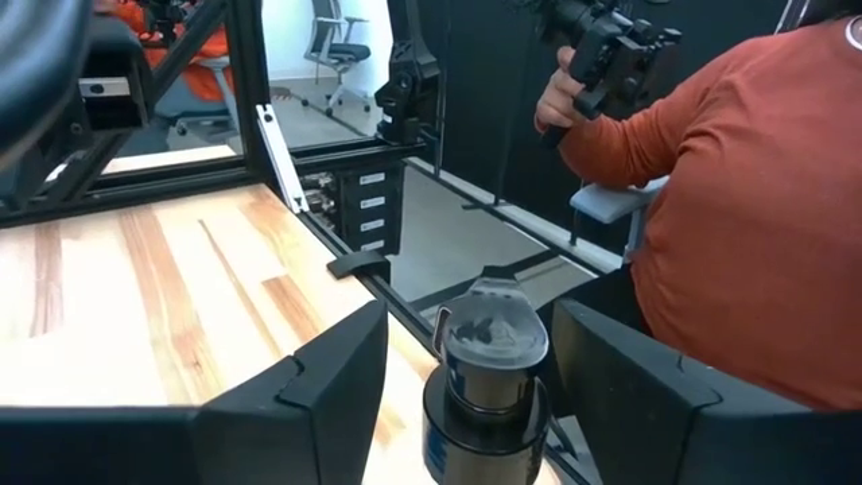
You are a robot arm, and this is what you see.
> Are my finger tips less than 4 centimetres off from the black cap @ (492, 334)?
Yes.
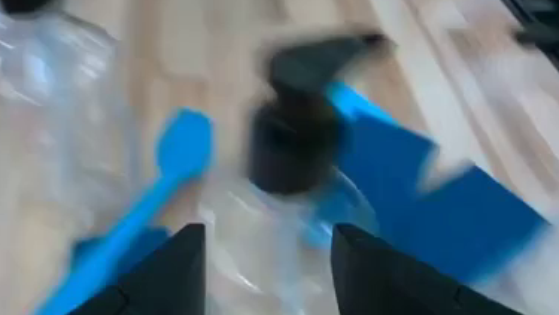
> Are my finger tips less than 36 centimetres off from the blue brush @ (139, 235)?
Yes.
